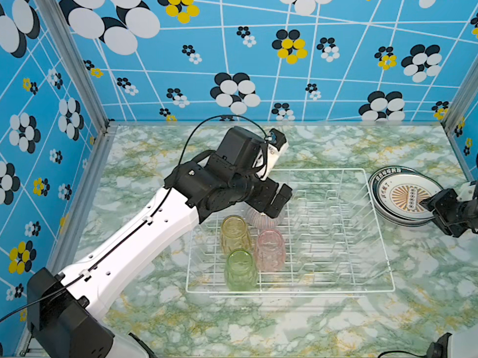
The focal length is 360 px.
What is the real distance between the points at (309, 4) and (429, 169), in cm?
60.7
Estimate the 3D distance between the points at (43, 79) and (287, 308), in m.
0.846
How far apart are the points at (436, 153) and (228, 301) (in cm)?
78.3
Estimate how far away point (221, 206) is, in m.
0.548
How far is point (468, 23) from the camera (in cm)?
98.4
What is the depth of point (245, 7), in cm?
95.8
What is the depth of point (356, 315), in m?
0.840
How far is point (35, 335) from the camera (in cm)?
44.7
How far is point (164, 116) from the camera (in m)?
1.245
